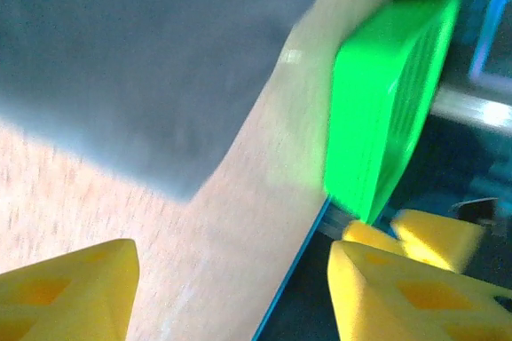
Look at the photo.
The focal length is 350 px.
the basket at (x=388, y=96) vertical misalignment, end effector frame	7.9 centimeters down.
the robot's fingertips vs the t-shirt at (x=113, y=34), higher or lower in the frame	Lower.
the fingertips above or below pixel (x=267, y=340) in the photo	Above.
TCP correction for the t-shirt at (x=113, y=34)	6.5 centimeters to the left, 3.5 centimeters up.
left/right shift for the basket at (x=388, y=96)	18.7 centimeters to the right.
